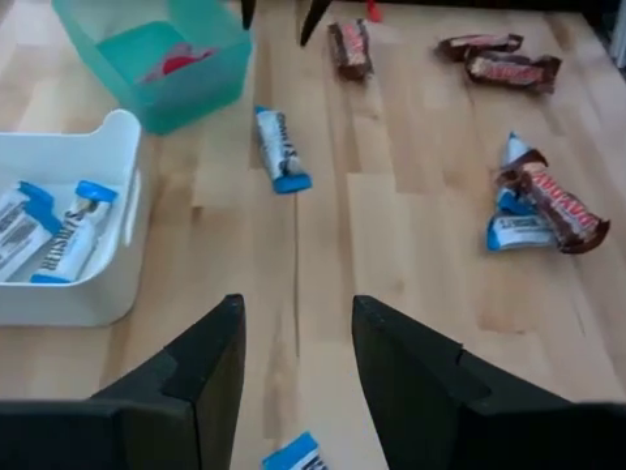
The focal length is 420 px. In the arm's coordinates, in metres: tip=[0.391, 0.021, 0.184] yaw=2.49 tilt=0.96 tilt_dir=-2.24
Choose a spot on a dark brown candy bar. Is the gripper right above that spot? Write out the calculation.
Dark brown candy bar: at (346, 31)
Spot straight below the gripper: (271, 440)
Offset right in the image ≈ 0.086 m
Offset up in the image ≈ 0.399 m
Image right, in the arm's axes = (cos(yaw), sin(yaw)) = (cos(2.49), sin(2.49)) = (-0.795, 0.606)
Image up, in the arm's axes = (-sin(yaw), cos(yaw)) = (-0.606, -0.795)
Move = offset right · image right + offset up · image up = 0.086 · (-0.795, 0.606) + 0.399 · (-0.606, -0.795) = (-0.310, -0.265) m
Goal = tip + move = (0.391, 0.021) + (-0.310, -0.265) = (0.081, -0.244) m
Distance to move = √((-0.310)² + (-0.265)²) = 0.408 m
Lined up (within 0.02 m)? 0.408 ≥ 0.02, so no
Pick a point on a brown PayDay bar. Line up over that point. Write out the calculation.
Brown PayDay bar: at (502, 69)
Spot straight below the gripper: (271, 440)
Offset right in the image ≈ 0.242 m
Offset up in the image ≈ 0.343 m
Image right, in the arm's axes = (cos(yaw), sin(yaw)) = (cos(2.49), sin(2.49)) = (-0.795, 0.606)
Image up, in the arm's axes = (-sin(yaw), cos(yaw)) = (-0.606, -0.795)
Move = offset right · image right + offset up · image up = 0.242 · (-0.795, 0.606) + 0.343 · (-0.606, -0.795) = (-0.400, -0.126) m
Goal = tip + move = (0.391, 0.021) + (-0.400, -0.126) = (-0.009, -0.105) m
Distance to move = √((-0.400)² + (-0.126)²) = 0.419 m
Lined up already (within 0.02 m)? 0.419 ≥ 0.02, so no
